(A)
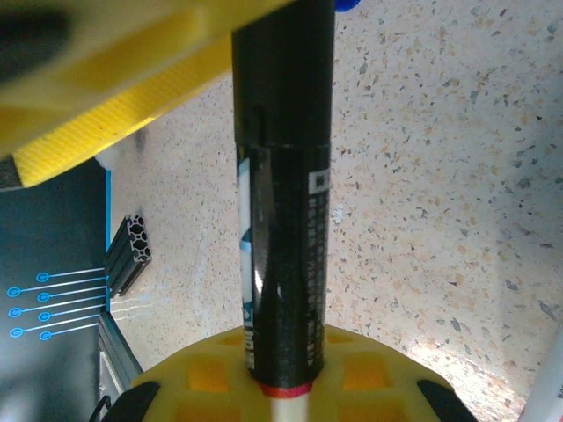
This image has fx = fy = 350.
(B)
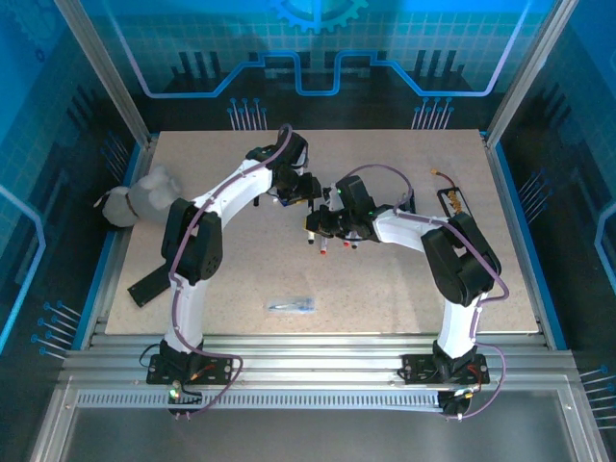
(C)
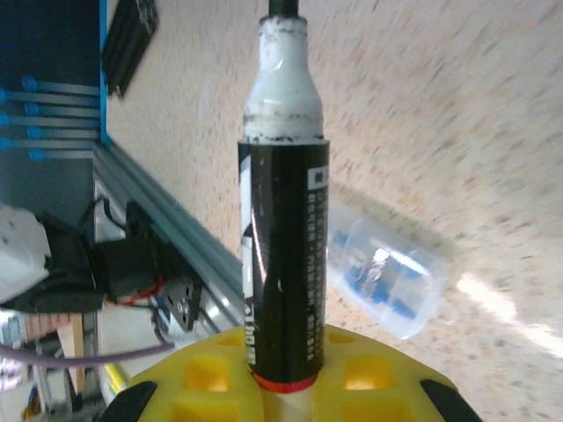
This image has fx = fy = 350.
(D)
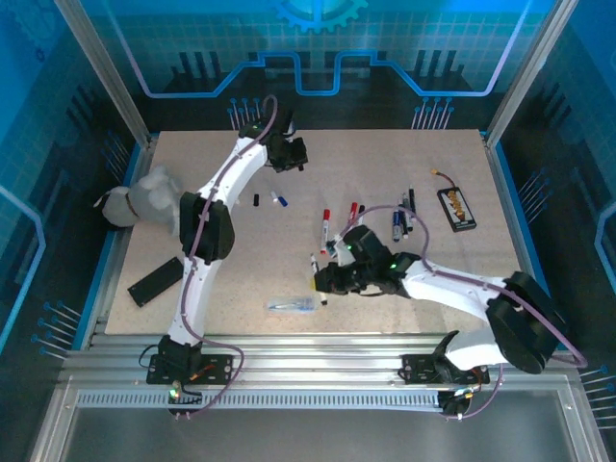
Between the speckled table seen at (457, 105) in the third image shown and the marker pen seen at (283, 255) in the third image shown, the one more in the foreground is the marker pen.
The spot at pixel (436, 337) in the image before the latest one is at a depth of 16 cm.
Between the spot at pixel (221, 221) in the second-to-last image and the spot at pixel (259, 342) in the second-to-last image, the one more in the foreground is the spot at pixel (259, 342) in the second-to-last image.
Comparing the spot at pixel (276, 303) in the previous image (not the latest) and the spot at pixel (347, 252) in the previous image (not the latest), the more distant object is the spot at pixel (347, 252) in the previous image (not the latest).
